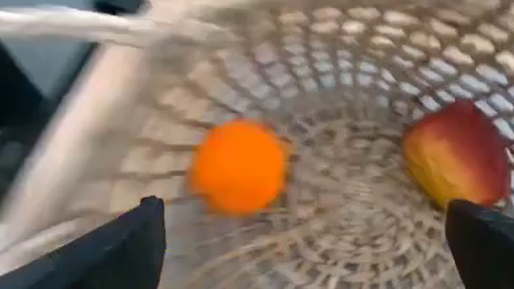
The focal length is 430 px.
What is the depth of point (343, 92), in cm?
41.1
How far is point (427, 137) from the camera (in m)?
0.324
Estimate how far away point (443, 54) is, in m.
0.321
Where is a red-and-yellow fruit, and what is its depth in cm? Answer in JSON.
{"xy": [455, 143], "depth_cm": 31.6}
